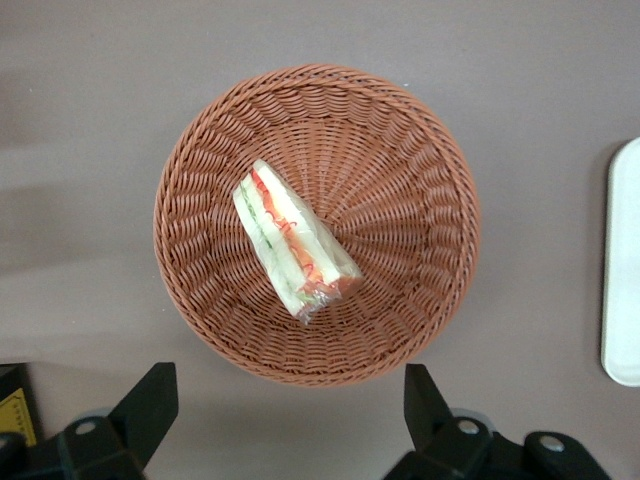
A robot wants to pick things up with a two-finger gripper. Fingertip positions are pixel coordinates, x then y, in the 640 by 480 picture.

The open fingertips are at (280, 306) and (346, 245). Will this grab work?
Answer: Yes

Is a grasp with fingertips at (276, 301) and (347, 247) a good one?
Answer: Yes

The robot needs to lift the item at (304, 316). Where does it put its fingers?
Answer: [[249, 278], [357, 243]]

